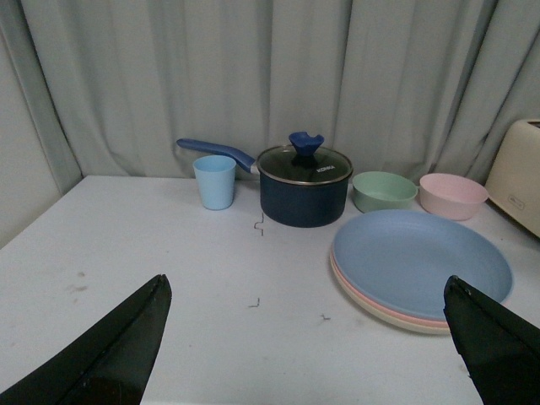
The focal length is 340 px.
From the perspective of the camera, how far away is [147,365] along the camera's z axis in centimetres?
8.7

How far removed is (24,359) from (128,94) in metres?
0.442

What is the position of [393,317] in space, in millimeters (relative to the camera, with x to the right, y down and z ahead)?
(141, 126, 384)

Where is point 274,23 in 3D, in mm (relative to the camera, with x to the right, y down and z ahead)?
(7, -293, 532)

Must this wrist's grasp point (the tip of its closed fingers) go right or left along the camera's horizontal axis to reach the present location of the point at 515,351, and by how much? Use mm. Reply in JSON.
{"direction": "right", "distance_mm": 46}

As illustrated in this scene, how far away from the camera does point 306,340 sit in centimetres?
38.5

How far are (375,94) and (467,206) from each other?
0.840 ft

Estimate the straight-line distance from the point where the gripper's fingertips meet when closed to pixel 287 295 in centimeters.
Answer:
35.5

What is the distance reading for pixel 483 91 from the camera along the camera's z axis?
58.8 centimetres

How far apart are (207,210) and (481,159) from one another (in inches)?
21.69

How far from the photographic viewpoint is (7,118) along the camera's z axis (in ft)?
1.738

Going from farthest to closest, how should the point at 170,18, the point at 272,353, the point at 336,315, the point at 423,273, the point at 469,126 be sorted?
the point at 469,126 → the point at 170,18 → the point at 423,273 → the point at 336,315 → the point at 272,353

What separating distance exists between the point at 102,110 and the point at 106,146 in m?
0.075

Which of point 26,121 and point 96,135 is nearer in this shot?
point 26,121

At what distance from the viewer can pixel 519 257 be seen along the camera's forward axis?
0.527 m

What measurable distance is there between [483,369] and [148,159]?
0.696 meters

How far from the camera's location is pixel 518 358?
7.4 cm

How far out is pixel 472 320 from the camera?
0.285 feet

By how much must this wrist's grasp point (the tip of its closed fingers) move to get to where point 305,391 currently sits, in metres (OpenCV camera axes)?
(0.027, 0.163, 0.235)

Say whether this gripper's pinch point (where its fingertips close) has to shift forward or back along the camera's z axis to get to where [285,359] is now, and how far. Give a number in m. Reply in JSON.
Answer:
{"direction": "forward", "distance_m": 0.264}

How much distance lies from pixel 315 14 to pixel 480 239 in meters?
0.421

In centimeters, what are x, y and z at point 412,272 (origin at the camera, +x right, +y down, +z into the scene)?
(20.1, 9.3, 47.5)

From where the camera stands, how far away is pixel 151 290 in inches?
3.51

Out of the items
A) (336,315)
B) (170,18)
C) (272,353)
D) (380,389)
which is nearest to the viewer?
(380,389)

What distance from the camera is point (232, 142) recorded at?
662mm

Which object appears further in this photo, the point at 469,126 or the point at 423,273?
the point at 469,126
